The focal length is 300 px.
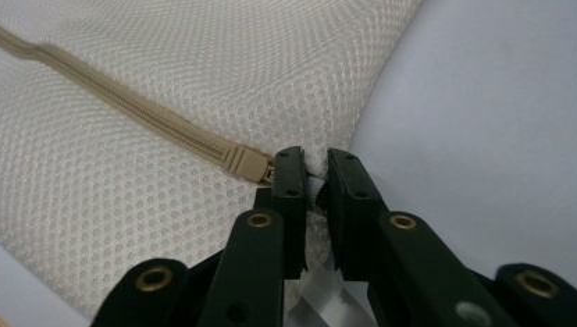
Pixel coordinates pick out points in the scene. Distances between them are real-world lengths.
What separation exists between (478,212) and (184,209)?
0.102m

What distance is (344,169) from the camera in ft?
0.281

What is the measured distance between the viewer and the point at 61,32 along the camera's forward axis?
0.167 meters

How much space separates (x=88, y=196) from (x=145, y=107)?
0.042 metres

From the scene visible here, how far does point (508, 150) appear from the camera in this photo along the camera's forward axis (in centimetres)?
11.4

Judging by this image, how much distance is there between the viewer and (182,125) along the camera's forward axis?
0.119 m

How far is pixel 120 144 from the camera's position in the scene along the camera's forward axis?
11.9 centimetres

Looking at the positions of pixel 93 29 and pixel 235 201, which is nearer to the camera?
pixel 235 201

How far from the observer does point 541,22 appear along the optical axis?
0.458ft

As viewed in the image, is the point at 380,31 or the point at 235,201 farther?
the point at 380,31

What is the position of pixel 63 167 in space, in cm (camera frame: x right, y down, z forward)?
(-8.7, 0.2, 11.5)

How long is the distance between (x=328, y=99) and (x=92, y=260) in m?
0.097

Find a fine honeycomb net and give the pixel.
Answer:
(134, 73)

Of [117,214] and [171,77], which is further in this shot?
[171,77]

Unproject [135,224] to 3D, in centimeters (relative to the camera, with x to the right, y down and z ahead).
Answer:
(-5.2, 2.1, 10.1)

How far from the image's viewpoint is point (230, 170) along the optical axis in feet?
0.340

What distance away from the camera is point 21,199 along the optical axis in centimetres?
11.4

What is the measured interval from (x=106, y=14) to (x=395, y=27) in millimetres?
163
